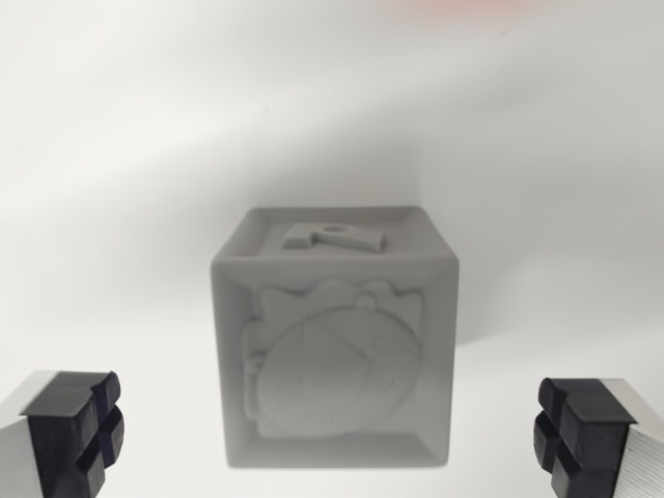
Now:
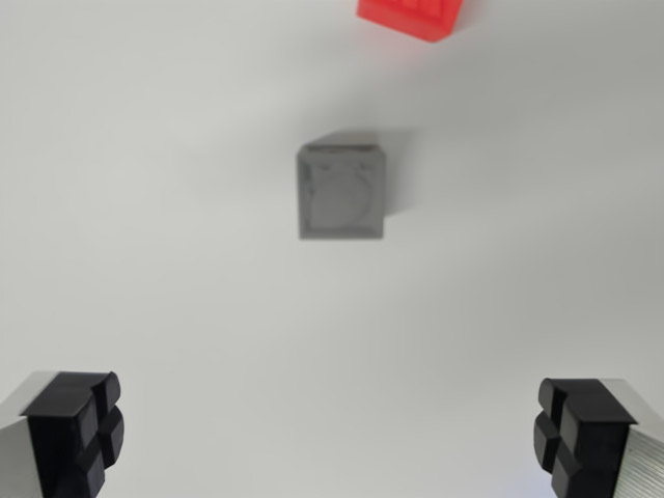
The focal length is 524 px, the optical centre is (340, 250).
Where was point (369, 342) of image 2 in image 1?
out of view
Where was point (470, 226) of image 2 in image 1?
[617, 371]
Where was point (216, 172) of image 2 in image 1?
[65, 266]
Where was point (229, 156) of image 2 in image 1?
[91, 231]
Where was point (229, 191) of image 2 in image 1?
[98, 304]
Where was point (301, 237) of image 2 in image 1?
[232, 464]
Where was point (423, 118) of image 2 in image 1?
[527, 145]
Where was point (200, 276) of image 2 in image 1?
hidden
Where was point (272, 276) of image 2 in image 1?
[200, 466]
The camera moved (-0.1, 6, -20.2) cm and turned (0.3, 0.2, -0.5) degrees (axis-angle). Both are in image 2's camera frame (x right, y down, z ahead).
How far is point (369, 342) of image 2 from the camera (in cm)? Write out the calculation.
Match in image 1: out of view, so can't triangulate
Depth by eye ~ 41.0 cm
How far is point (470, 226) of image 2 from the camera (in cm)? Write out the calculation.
Match in image 1: (617, 371)
Lens distortion: small
Without the rotation = (617, 371) rotated by (-0.3, -0.2, 0.5) degrees = (614, 376)
Shift in y = 376 - 226 = 150 px
Pixels from centre = 376 - 250 = 126 px
Depth = (focal length * move down - pixels from centre * move ahead) / shift = (524 * 6 - 126 * (-20.2)) / 150 = (3144 - (-2545.2)) / 150 = 5689.2 / 150 = 37.9 cm
